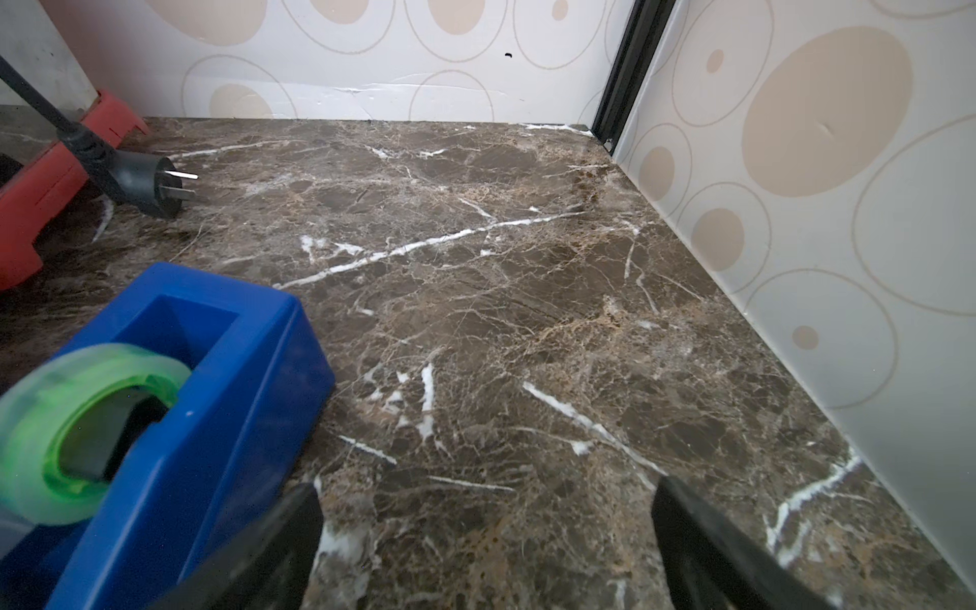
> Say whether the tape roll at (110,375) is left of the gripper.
Yes
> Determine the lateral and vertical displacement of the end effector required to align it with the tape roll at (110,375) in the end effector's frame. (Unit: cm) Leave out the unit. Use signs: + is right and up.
[-10, 3]
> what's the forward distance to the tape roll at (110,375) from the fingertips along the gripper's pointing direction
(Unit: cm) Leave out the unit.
1
